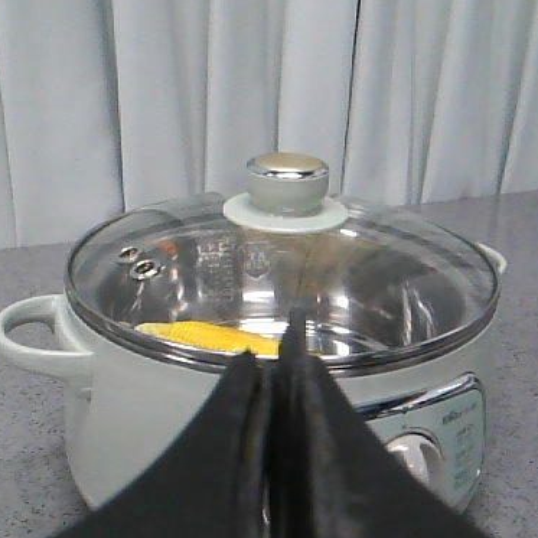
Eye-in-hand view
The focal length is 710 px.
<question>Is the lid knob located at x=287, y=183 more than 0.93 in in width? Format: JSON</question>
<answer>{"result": true}</answer>
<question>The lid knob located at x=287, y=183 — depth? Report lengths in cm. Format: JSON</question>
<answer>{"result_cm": 36.7}</answer>
